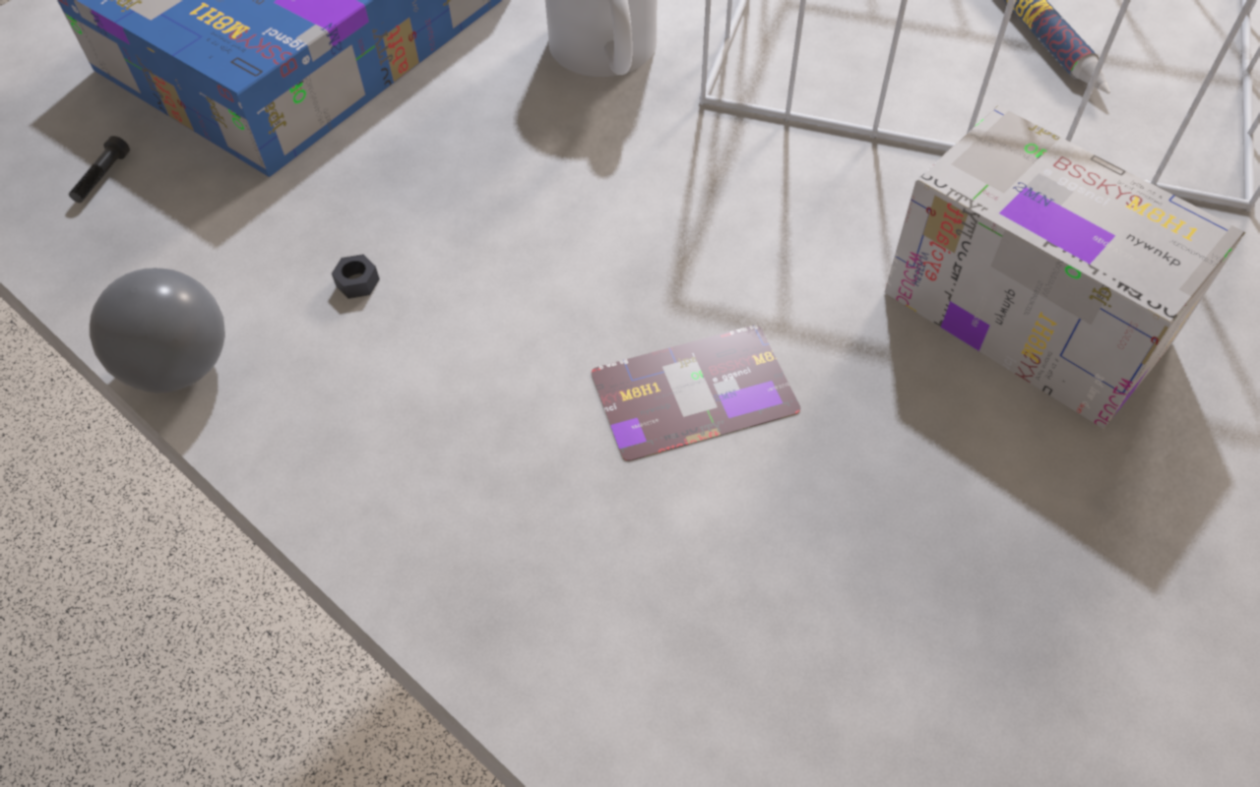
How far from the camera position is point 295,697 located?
1363 mm

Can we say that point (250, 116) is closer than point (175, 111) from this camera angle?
Yes

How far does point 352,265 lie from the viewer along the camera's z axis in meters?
0.54

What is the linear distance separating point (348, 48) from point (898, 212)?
0.31 m

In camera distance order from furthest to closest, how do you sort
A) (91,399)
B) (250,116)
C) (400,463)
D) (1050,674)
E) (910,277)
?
(91,399), (250,116), (910,277), (400,463), (1050,674)

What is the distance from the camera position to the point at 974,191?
46.5 cm

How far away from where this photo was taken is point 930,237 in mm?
485

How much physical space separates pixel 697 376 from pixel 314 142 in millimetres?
263

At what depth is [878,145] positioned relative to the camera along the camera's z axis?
0.59 m

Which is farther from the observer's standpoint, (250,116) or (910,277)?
(250,116)

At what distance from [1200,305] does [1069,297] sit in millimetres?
121

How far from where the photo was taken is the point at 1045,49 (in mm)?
639

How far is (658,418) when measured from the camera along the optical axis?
1.610ft

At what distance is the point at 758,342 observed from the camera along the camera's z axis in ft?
1.69

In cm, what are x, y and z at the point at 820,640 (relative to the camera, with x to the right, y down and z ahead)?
(7.6, 9.9, 43.0)

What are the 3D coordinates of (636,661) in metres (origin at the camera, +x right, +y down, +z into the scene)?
(0.003, 0.106, 0.426)

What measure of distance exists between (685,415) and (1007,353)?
0.15 meters

